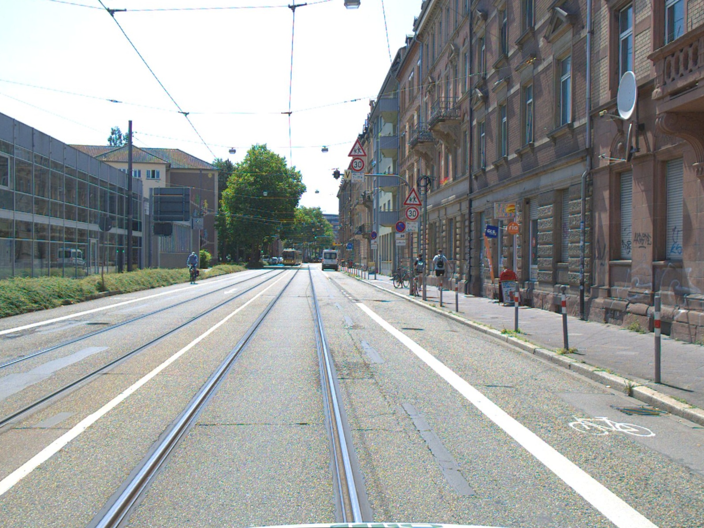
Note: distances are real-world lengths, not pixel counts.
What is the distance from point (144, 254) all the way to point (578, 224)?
4394cm

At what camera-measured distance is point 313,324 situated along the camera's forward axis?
1630 centimetres

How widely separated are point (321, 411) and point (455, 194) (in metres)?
27.5

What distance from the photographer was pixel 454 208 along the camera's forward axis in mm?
33930

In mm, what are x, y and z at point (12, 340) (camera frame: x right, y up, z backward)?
(-5885, -1270, -12297)

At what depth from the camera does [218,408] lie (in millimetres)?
7146

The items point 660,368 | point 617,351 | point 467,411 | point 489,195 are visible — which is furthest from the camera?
point 489,195

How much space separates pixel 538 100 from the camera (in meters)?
21.7

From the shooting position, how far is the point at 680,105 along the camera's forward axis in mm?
11983

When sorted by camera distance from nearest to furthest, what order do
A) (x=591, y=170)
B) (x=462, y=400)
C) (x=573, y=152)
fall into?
1. (x=462, y=400)
2. (x=591, y=170)
3. (x=573, y=152)

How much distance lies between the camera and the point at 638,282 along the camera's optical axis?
15198mm

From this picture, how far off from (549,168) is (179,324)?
1141 centimetres

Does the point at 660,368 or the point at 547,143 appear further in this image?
the point at 547,143

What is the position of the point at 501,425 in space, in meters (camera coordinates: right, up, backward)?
(1.40, -1.44, -6.68)

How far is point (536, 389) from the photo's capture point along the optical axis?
8.83 meters

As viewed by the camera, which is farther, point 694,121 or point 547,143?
point 547,143

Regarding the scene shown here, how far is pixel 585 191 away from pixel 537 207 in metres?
4.87

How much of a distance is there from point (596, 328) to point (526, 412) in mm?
8570

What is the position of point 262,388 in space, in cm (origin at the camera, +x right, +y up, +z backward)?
(-106, -139, -834)

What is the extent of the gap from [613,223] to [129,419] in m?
13.1

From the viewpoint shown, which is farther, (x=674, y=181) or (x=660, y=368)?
(x=674, y=181)

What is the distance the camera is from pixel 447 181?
118 feet

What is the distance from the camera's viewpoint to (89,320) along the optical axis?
16.5 meters
